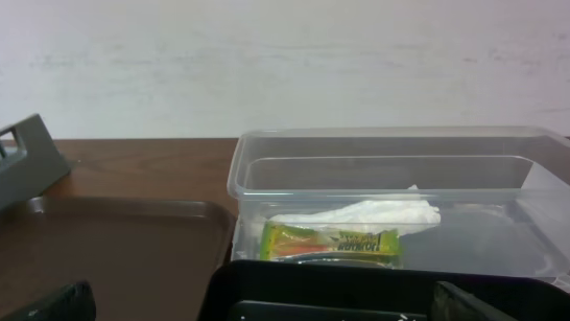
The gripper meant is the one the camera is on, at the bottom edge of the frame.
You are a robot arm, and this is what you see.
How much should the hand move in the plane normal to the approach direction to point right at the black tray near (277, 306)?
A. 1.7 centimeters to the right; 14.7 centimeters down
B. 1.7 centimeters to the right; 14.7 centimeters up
A.
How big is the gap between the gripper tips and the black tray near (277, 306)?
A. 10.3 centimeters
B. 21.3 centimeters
B.
